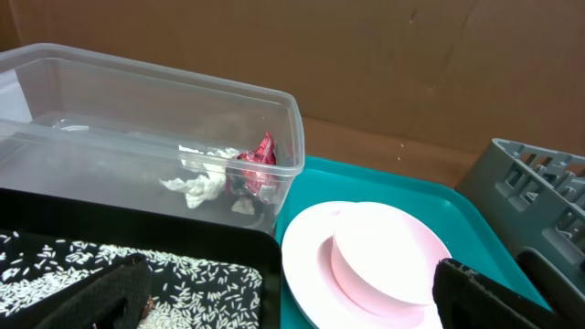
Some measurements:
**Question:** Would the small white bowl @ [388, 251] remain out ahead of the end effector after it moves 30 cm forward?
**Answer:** no

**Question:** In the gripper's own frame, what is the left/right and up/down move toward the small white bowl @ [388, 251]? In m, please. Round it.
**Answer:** It's 0.09 m to the right and 0.13 m down in the gripper's frame.

